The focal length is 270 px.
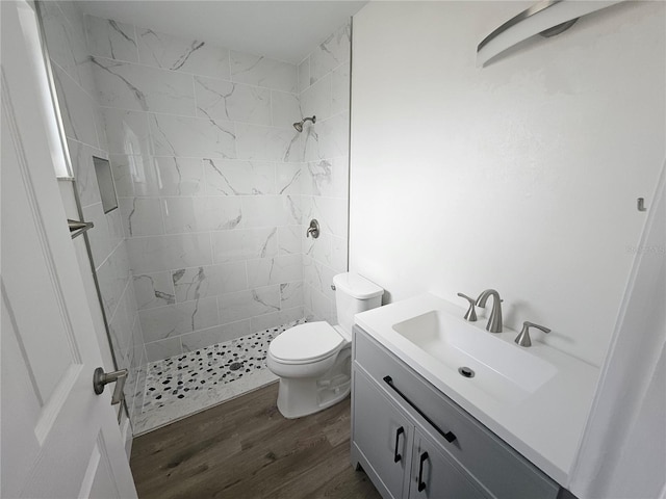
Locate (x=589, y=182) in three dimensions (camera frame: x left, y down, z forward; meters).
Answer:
(-0.79, -0.21, 0.85)

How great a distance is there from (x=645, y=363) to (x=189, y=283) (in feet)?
8.07

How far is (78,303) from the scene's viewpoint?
0.66 meters

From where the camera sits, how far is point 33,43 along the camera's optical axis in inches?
38.5

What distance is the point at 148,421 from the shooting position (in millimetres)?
1695

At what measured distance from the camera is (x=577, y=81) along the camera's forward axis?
33.0 inches

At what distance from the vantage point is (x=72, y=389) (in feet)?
1.86

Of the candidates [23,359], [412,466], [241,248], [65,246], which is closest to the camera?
[23,359]

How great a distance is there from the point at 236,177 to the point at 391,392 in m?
1.93

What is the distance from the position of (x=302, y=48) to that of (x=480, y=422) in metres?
2.41

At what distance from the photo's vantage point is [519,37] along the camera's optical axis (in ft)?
2.77

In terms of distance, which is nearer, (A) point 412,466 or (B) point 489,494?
(B) point 489,494

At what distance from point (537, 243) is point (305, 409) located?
1574 millimetres

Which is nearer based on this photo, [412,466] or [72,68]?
[412,466]

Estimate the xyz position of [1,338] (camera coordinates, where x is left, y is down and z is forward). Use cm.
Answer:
(47, 13, 39)

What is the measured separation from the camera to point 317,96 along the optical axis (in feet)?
6.90

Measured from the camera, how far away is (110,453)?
0.73 meters

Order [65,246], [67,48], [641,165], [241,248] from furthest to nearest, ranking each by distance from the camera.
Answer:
1. [241,248]
2. [67,48]
3. [641,165]
4. [65,246]

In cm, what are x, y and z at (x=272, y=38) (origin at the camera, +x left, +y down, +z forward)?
(42, -145, 188)

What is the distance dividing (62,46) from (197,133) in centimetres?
84

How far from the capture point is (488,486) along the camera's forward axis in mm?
734

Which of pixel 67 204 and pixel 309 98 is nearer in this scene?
pixel 67 204

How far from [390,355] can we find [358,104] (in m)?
1.48
